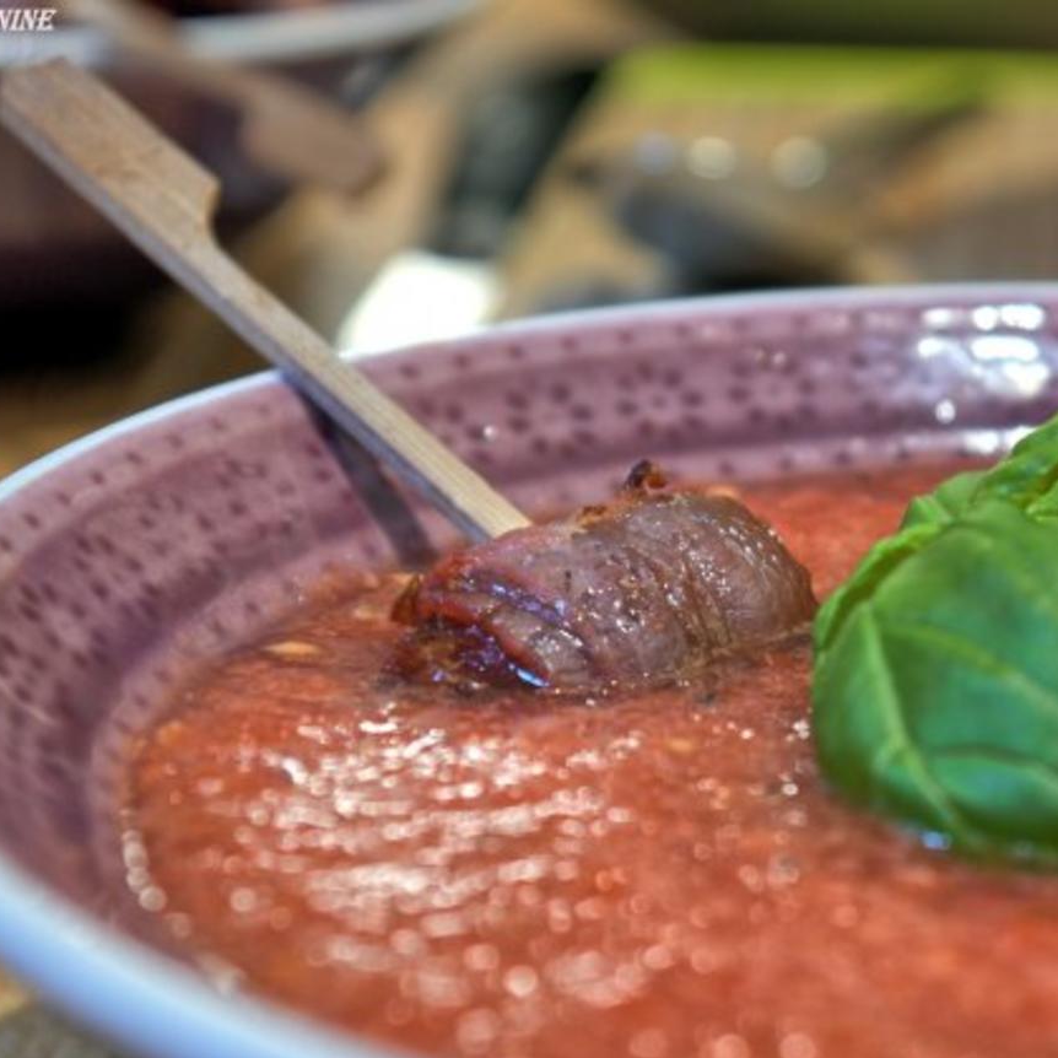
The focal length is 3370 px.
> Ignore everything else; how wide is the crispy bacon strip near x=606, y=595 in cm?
1.6 centimetres.
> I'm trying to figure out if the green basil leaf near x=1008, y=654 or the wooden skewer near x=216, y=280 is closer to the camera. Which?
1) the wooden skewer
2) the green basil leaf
2
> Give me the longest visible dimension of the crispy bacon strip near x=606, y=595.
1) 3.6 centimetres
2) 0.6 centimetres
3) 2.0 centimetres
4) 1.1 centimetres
1
